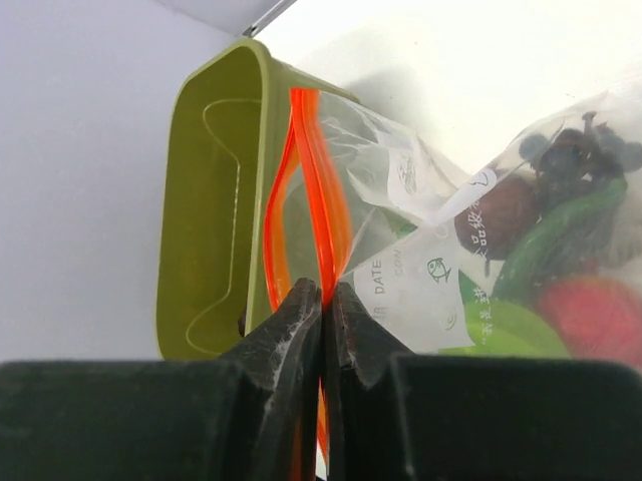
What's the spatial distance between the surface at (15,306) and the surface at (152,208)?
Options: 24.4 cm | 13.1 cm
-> 24.4 cm
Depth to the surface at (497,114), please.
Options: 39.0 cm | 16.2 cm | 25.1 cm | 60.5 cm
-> 39.0 cm
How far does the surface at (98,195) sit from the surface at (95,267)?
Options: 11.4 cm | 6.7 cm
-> 11.4 cm
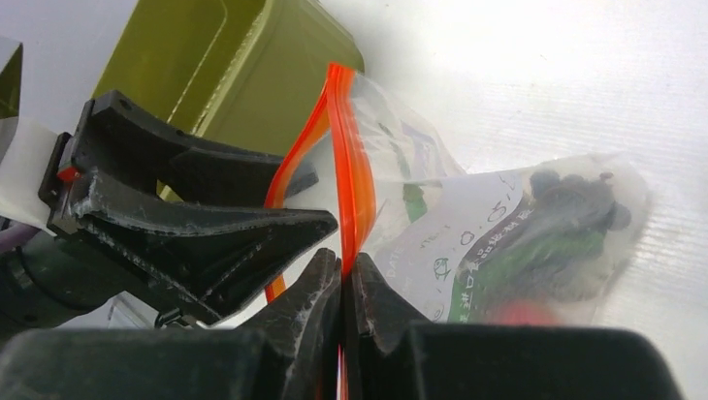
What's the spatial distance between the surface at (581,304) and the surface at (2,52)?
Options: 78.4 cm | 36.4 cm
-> 36.4 cm
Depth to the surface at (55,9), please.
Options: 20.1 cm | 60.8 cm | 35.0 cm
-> 60.8 cm
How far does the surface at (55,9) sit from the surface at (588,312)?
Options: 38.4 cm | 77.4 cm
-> 77.4 cm
